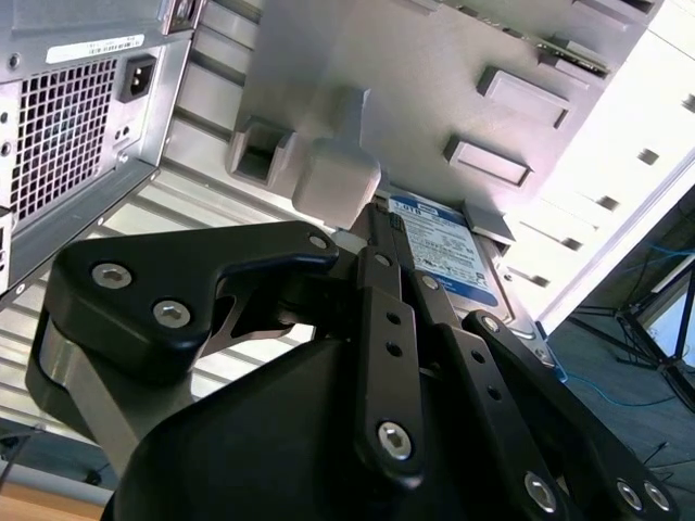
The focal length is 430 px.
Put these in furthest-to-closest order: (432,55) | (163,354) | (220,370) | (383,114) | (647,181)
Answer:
(220,370)
(647,181)
(383,114)
(432,55)
(163,354)

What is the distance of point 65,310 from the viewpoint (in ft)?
0.236

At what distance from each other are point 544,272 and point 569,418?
287mm

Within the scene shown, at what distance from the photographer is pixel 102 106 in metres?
0.223

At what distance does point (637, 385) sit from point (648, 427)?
0.261 m

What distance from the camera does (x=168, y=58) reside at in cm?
26.6

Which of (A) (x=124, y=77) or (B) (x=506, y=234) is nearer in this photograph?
(A) (x=124, y=77)

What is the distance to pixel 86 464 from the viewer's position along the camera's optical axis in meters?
1.833

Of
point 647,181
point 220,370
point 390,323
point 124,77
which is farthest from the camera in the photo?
point 220,370

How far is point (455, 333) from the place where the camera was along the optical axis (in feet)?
0.327

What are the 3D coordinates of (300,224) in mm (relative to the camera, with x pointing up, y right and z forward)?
(9, -13, 120)

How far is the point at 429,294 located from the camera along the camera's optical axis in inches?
4.71

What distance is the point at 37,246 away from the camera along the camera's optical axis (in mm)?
200

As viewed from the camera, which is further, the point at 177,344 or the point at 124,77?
the point at 124,77

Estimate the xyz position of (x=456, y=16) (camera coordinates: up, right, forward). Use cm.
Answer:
(14.3, 6.5, 25.3)

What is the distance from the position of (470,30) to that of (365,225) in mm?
176

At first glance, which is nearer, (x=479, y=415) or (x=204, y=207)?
(x=479, y=415)

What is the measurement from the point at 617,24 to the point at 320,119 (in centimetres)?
18.6

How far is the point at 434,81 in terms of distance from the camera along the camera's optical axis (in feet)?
0.894

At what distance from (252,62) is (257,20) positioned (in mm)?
25

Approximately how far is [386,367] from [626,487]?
0.050 metres

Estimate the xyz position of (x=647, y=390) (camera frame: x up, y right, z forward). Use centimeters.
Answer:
(-47.3, 107.7, 152.0)

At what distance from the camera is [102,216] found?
0.798ft
